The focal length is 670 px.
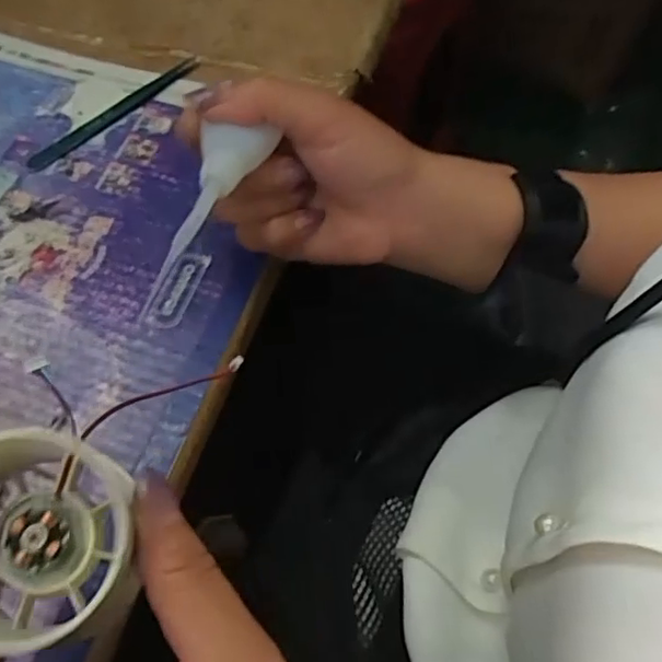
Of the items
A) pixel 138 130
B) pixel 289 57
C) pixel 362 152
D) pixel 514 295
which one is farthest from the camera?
pixel 289 57

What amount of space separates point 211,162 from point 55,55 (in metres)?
0.230

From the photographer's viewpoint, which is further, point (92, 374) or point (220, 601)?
point (92, 374)

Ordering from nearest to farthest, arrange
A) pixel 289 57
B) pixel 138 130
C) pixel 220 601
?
1. pixel 220 601
2. pixel 138 130
3. pixel 289 57

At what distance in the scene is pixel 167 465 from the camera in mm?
292

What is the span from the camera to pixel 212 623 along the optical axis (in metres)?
0.173

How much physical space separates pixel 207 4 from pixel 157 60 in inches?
2.41

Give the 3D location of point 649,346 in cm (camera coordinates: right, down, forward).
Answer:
(10.4, 0.5, 23.7)

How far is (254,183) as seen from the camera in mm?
291

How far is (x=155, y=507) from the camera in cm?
18.4

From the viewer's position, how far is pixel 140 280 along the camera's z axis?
0.333m

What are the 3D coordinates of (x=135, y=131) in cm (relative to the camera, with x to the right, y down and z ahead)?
(-11.8, -11.9, 38.5)

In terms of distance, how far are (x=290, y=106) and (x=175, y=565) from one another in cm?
18.2

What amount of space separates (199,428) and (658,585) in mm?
181

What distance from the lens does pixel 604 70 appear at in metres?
1.483

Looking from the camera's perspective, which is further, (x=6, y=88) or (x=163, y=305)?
(x=6, y=88)

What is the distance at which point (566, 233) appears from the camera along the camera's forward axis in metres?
0.338

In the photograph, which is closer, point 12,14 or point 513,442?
point 513,442

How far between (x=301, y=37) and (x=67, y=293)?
0.230 metres

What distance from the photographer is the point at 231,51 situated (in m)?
0.423

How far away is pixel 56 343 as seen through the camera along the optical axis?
0.312 meters

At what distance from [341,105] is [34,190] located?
189mm

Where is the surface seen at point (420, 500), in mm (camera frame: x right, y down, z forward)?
(40, 80, 323)
